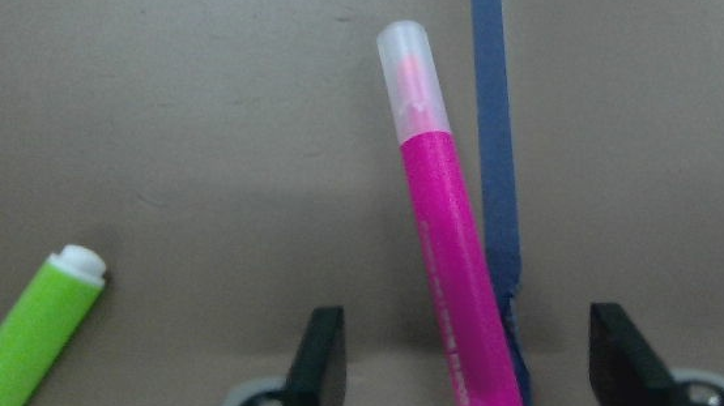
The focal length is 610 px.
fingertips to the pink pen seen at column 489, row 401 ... 18 mm
